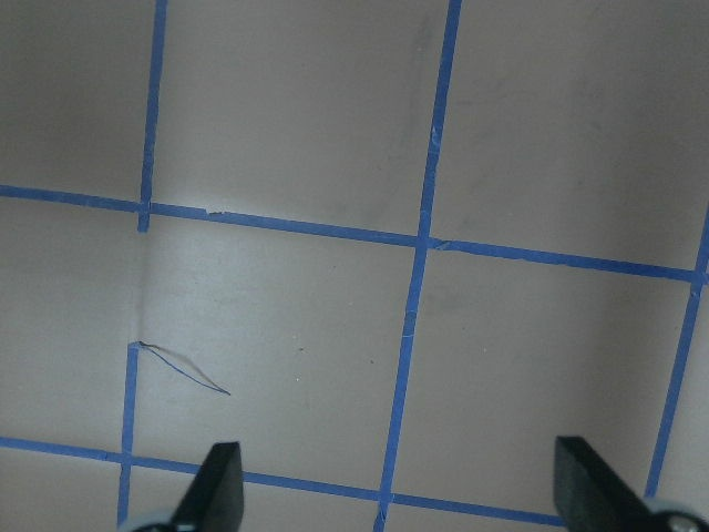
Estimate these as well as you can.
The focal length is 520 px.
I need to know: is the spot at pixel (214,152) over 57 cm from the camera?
no
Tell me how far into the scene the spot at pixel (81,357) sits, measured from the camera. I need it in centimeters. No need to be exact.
47 cm
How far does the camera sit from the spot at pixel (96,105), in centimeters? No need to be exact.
44 cm
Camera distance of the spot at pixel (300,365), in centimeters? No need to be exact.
46 cm
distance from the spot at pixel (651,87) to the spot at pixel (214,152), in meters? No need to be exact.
0.37 m
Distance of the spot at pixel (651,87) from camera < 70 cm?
yes
